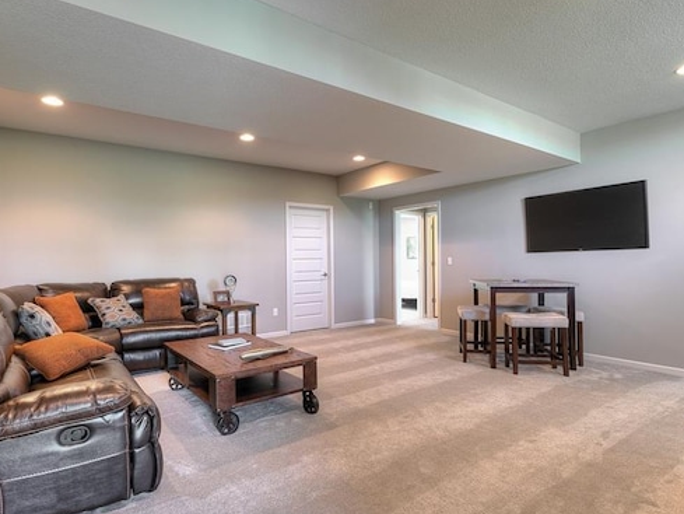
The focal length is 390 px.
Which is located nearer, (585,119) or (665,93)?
(665,93)

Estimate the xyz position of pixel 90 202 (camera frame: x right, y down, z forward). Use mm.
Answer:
(-2936, -633, 4363)

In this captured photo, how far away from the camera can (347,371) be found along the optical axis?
388 centimetres

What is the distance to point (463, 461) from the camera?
2197mm

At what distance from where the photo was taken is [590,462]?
2.21 m

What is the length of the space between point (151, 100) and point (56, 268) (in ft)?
9.02

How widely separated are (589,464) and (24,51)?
3.70 meters

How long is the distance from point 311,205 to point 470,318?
3.06 meters

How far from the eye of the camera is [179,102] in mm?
2606

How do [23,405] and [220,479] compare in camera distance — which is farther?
[220,479]

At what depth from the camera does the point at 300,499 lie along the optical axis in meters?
1.82

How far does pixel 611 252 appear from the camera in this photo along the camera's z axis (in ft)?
13.9

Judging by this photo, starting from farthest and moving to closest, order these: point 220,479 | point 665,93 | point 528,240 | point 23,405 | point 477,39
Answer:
point 528,240
point 665,93
point 477,39
point 220,479
point 23,405

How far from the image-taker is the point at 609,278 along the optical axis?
14.0ft

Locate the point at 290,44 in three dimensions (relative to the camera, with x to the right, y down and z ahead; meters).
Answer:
(-0.30, -1.21, 2.19)

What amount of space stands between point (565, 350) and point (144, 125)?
15.4 feet

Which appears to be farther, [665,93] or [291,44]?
[665,93]

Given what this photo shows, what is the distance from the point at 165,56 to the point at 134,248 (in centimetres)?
324

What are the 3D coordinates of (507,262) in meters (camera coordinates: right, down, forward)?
(2.13, 0.07, 5.15)

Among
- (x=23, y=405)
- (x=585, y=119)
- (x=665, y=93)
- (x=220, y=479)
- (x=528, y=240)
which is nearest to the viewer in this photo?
(x=23, y=405)

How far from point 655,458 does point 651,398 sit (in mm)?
1168

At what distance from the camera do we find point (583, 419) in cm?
280

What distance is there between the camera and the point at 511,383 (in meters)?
3.61
